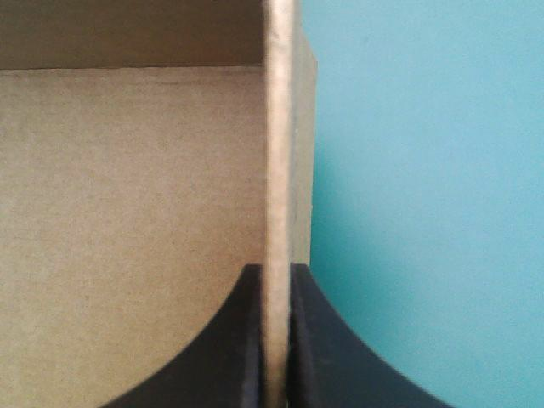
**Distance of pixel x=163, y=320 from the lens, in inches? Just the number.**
7.5

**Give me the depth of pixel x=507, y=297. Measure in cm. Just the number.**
24.4

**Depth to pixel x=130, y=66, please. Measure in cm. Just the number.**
18.0

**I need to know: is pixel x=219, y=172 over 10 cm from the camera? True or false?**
true

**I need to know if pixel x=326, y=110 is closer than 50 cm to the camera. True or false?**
true

